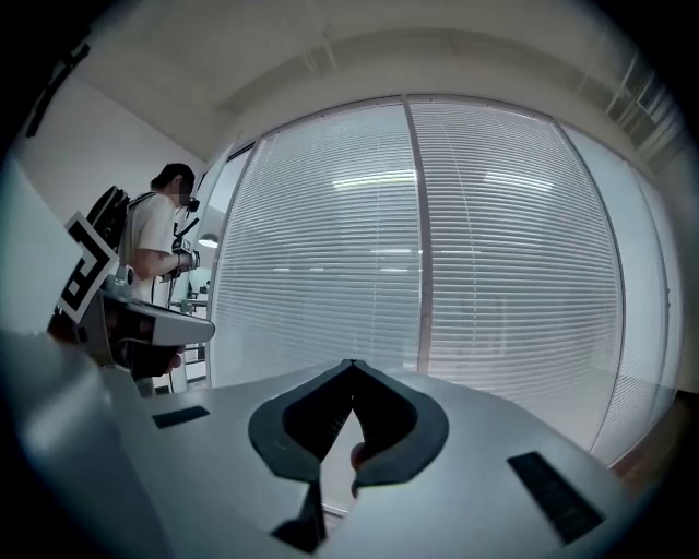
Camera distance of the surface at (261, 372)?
I'd estimate 23.4 inches.
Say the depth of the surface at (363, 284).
I'd estimate 21.6 inches.
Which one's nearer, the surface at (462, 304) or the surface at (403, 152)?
The surface at (462, 304).
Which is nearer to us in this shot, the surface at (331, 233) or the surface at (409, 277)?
The surface at (409, 277) is nearer the lens.
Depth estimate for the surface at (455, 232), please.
About 18.9 inches from the camera.
